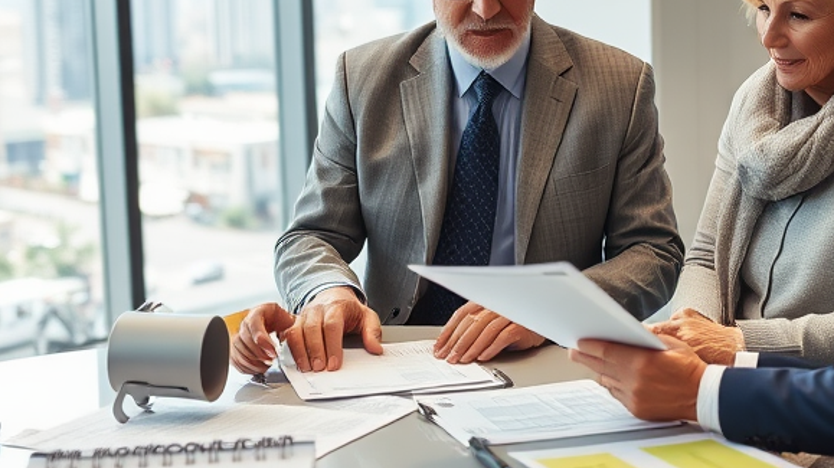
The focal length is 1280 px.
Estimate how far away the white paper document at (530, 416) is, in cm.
159.1
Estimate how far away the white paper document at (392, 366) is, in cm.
177.1
